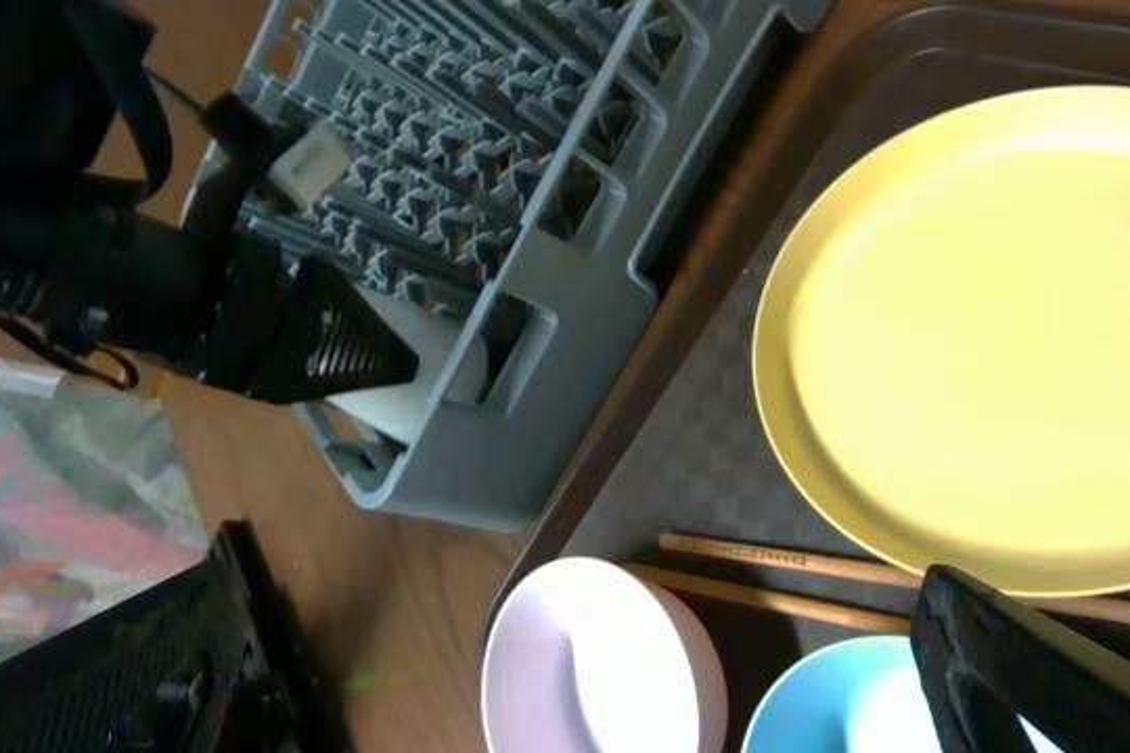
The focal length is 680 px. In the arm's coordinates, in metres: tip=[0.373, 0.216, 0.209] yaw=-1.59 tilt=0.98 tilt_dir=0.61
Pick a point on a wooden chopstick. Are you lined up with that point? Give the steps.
Wooden chopstick: at (1116, 609)
Where the gripper would land if it went straight down: (948, 604)
Gap right in the image: about 0.049 m
Gap up in the image: about 0.000 m
Image right, in the arm's axes = (cos(yaw), sin(yaw)) = (cos(-1.59), sin(-1.59)) = (-0.019, -1.000)
Image up, in the arm's axes = (-sin(yaw), cos(yaw)) = (1.000, -0.019)
Move = gap right * image right + gap up * image up = 0.049 * (-0.019, -1.000) + 0.000 * (1.000, -0.019) = (-0.001, -0.049) m
Goal = tip + move = (0.373, 0.216) + (-0.001, -0.049) = (0.372, 0.167) m
Distance to move = sqrt((-0.001)^2 + (-0.049)^2) = 0.049 m
Lined up (within 0.02 m)? 0.049 >= 0.02, so no
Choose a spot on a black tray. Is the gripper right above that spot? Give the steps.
Black tray: at (697, 482)
Where the gripper would land if it went straight down: (948, 604)
Gap right in the image: about -0.103 m
Gap up in the image: about 0.055 m
Image right, in the arm's axes = (cos(yaw), sin(yaw)) = (cos(-1.59), sin(-1.59)) = (-0.019, -1.000)
Image up, in the arm's axes = (-sin(yaw), cos(yaw)) = (1.000, -0.019)
Move = gap right * image right + gap up * image up = -0.103 * (-0.019, -1.000) + 0.055 * (1.000, -0.019) = (0.057, 0.102) m
Goal = tip + move = (0.373, 0.216) + (0.057, 0.102) = (0.430, 0.318) m
Distance to move = sqrt(0.057^2 + 0.102^2) = 0.117 m
Lined up (within 0.02 m)? 0.117 >= 0.02, so no
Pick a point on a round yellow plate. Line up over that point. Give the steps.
Round yellow plate: at (1001, 341)
Where the gripper would land if it went straight down: (948, 604)
Gap right in the image: about 0.032 m
Gap up in the image: about 0.096 m
Image right, in the arm's axes = (cos(yaw), sin(yaw)) = (cos(-1.59), sin(-1.59)) = (-0.019, -1.000)
Image up, in the arm's axes = (-sin(yaw), cos(yaw)) = (1.000, -0.019)
Move = gap right * image right + gap up * image up = 0.032 * (-0.019, -1.000) + 0.096 * (1.000, -0.019) = (0.095, -0.034) m
Goal = tip + move = (0.373, 0.216) + (0.095, -0.034) = (0.468, 0.182) m
Distance to move = sqrt(0.095^2 + (-0.034)^2) = 0.101 m
Lined up before moving (within 0.02 m)? 0.101 >= 0.02, so no
